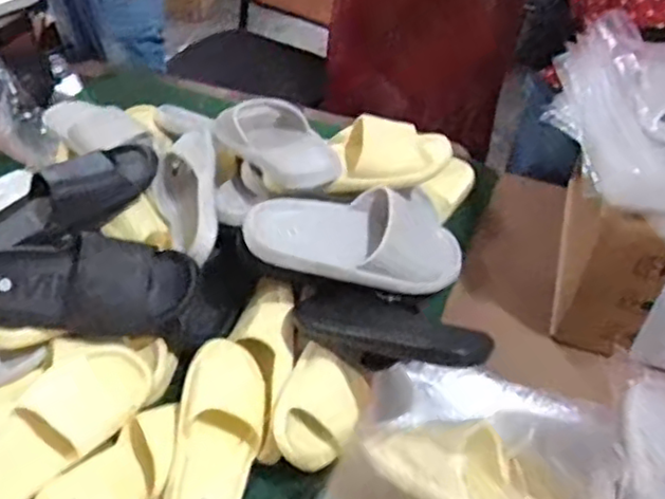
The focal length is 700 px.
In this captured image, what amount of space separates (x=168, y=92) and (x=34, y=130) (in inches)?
12.73

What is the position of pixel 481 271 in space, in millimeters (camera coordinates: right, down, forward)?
(223, 32, 1044)

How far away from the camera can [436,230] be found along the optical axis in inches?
35.08

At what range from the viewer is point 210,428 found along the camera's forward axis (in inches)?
30.50

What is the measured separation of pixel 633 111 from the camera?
0.856 m

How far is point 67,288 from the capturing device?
832mm

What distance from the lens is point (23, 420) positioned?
75.6 cm

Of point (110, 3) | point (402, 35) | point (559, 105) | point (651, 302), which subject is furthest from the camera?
point (402, 35)

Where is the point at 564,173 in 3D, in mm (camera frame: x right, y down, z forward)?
(396, -129, 1195)

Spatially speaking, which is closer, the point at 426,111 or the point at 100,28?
the point at 100,28

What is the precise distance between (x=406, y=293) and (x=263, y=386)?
20.2cm

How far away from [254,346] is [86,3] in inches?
34.81

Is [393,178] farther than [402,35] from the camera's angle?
No

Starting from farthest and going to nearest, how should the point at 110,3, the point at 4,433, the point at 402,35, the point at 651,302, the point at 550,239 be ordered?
the point at 402,35, the point at 110,3, the point at 550,239, the point at 651,302, the point at 4,433

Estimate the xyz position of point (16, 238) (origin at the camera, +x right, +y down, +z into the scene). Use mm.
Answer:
(-400, -14, 880)

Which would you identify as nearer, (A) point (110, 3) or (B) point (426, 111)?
(A) point (110, 3)

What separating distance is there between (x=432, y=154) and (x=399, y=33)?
2.365 feet

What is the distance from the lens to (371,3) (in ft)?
5.112

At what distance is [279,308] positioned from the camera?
0.856 m

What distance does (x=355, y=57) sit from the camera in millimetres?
1657

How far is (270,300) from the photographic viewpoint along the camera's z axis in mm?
879

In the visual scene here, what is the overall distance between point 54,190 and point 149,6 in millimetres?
691

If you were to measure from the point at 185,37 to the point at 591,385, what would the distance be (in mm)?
2023
